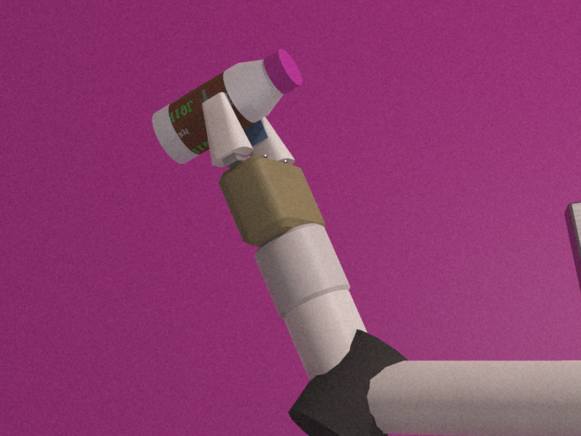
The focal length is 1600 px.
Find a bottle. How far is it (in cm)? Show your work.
Pixel: (242, 94)
Edges: (160, 143), (295, 63)
Size in pixels = √((295 - 160)² + (143 - 63)²) = 157 px
Real size ≈ 11.3 cm
Distance = focal length × real size / size in pixels = 1600 × 11.3 / 157 = 115.2 cm
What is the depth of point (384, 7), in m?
2.283
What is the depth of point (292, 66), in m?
1.149
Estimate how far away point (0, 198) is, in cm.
218.3
